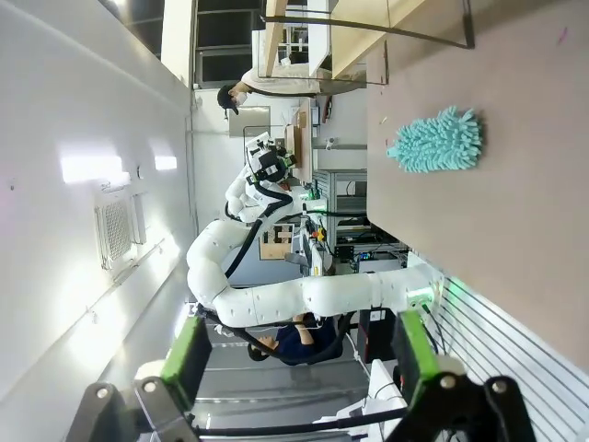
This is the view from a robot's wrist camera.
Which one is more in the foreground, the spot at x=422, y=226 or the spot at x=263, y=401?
the spot at x=422, y=226
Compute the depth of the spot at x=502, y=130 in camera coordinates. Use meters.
0.43 metres
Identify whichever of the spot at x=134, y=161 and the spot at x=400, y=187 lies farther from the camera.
the spot at x=134, y=161
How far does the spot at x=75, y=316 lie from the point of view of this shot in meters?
1.85 metres
